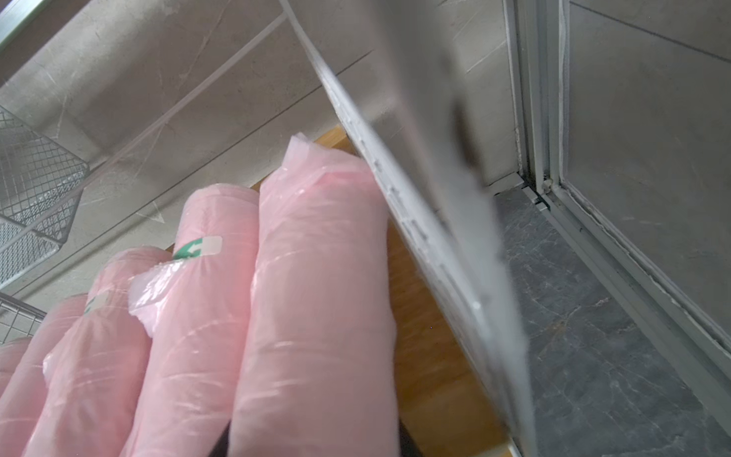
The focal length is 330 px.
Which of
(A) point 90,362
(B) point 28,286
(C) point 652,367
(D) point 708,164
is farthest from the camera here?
(B) point 28,286

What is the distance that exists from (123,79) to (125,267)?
0.214 m

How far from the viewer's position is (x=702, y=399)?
0.287m

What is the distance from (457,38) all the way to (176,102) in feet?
0.920

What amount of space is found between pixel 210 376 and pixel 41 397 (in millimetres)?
115

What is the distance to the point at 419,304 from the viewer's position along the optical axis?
0.429 ft

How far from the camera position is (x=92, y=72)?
0.274 m

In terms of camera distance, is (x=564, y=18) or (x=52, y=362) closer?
(x=52, y=362)

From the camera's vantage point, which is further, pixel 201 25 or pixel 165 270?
pixel 201 25

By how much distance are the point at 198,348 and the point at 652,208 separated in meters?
0.407

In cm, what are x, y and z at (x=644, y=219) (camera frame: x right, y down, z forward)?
(26.8, -0.8, 36.8)

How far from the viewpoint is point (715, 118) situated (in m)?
0.256

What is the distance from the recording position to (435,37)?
333 millimetres

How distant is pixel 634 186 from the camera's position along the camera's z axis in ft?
1.171

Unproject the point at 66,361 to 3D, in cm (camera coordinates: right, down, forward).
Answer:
(-13.2, 5.5, 12.9)

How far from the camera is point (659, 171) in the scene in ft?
1.050

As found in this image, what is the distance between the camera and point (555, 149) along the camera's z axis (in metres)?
0.429
